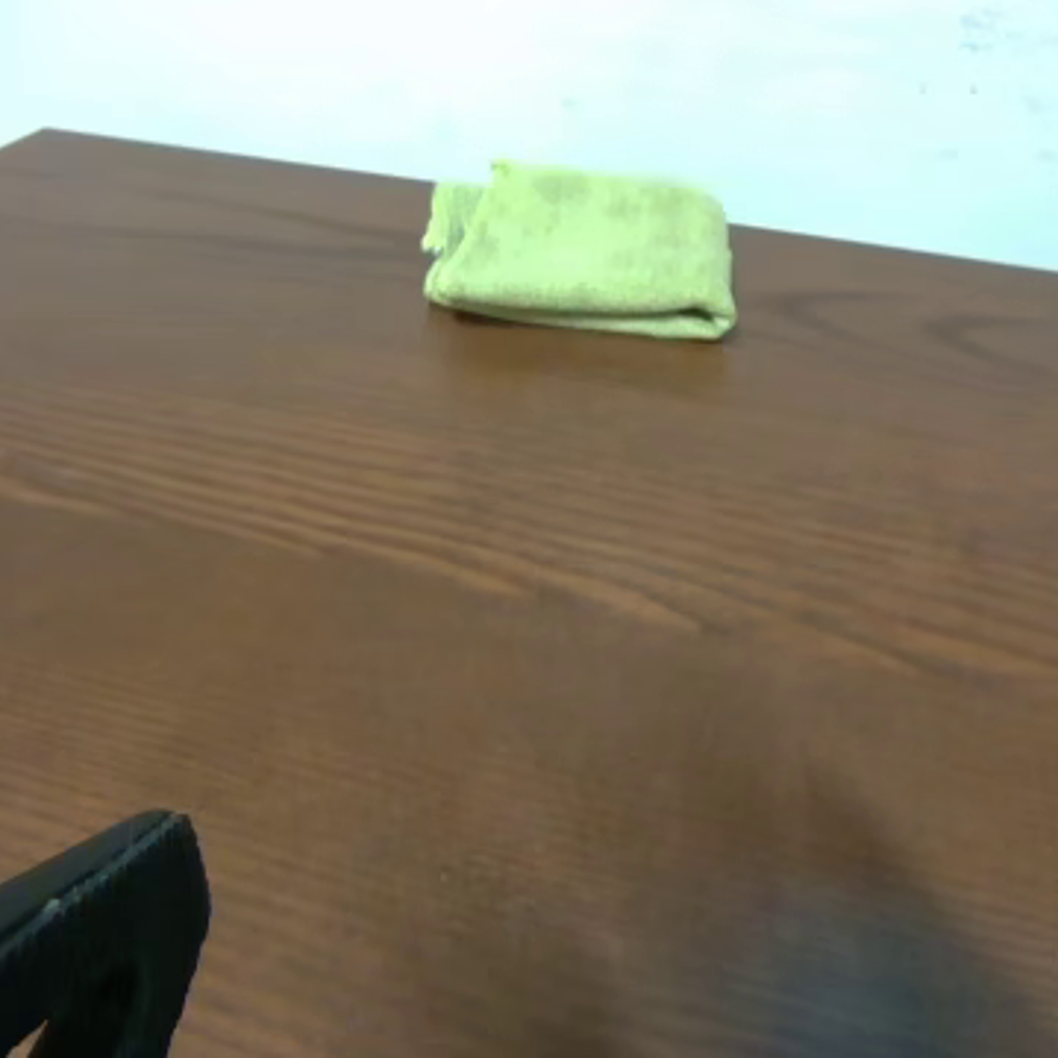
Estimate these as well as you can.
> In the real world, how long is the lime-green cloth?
About 157 millimeters
